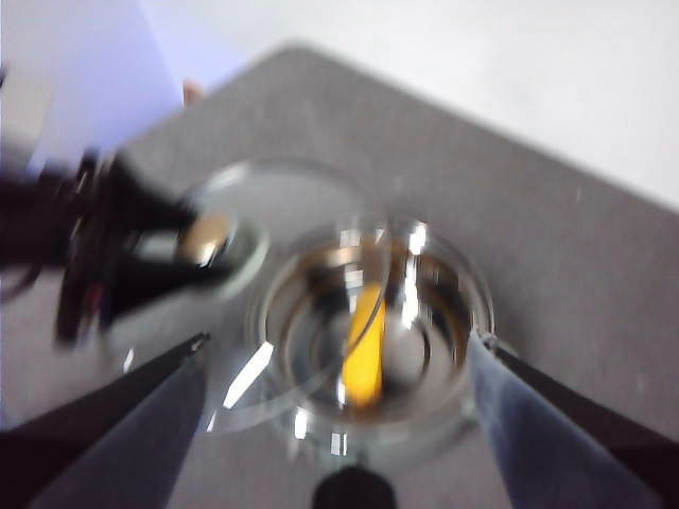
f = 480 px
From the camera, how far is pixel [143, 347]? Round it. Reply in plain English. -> The depth of pixel [143, 347] is 60 centimetres.
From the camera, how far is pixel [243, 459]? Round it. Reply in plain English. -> The depth of pixel [243, 459] is 52 centimetres.
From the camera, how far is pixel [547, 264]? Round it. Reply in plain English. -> The depth of pixel [547, 264] is 63 centimetres.
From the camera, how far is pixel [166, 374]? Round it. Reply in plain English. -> The depth of pixel [166, 374] is 10 centimetres.
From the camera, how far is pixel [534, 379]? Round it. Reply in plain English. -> The depth of pixel [534, 379] is 10 centimetres.
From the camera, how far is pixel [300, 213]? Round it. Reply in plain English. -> The depth of pixel [300, 213] is 69 centimetres.
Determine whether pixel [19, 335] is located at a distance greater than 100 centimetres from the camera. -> No.
